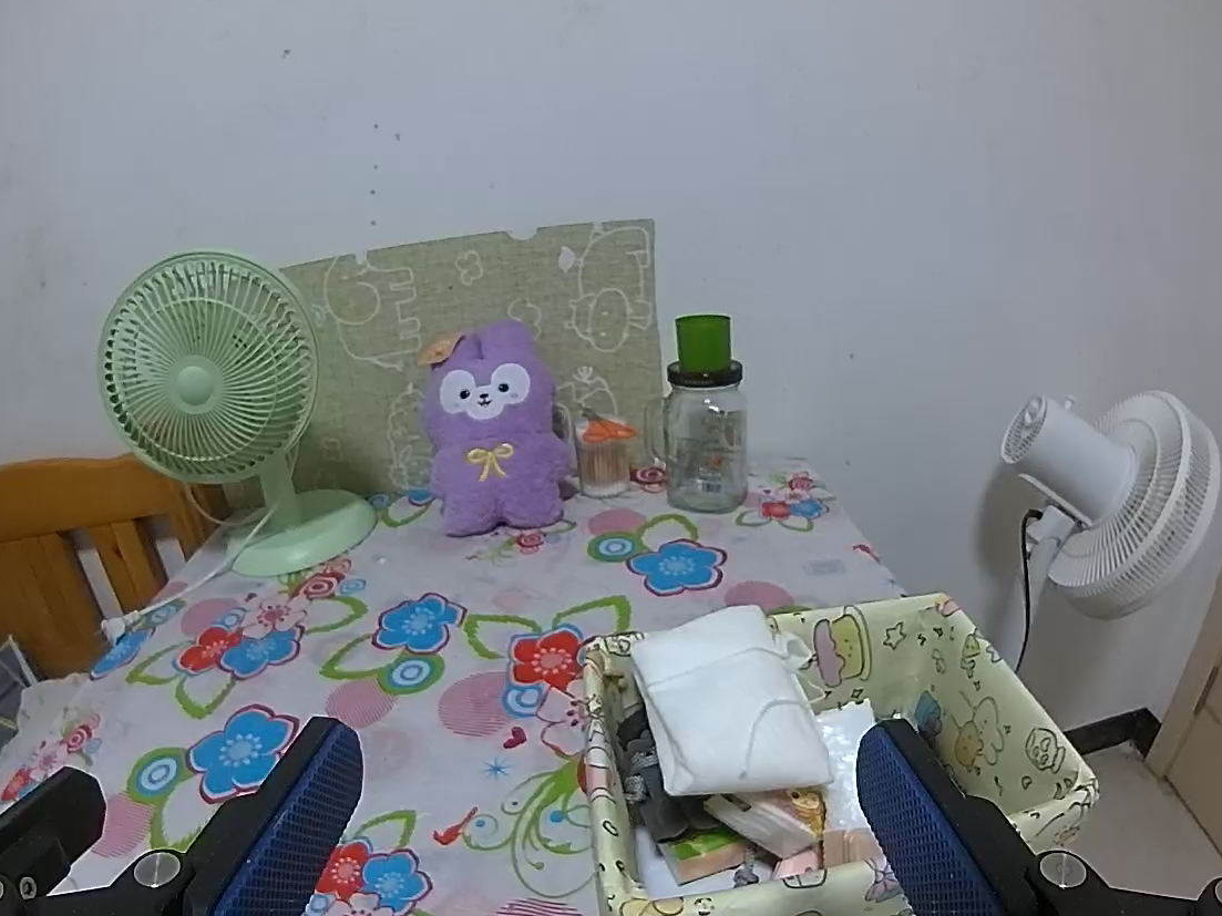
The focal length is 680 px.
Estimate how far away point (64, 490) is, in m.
0.714
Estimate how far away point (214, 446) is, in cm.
53.0
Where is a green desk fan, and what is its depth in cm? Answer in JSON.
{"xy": [209, 343], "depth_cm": 48.7}
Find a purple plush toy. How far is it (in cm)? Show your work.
Location: (486, 409)
Edges: (430, 435), (551, 420)
Size in the image = sqrt((551 - 430)^2 + (435 - 420)^2) = 122 px
True size ≈ 12.2 cm
Depth = focal length * true size / size in the image = 680 * 12.2 / 122 = 68.0 cm
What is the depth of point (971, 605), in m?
0.915
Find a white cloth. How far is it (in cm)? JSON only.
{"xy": [732, 723], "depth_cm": 25.4}
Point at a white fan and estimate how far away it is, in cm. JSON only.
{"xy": [1132, 484], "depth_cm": 60.5}
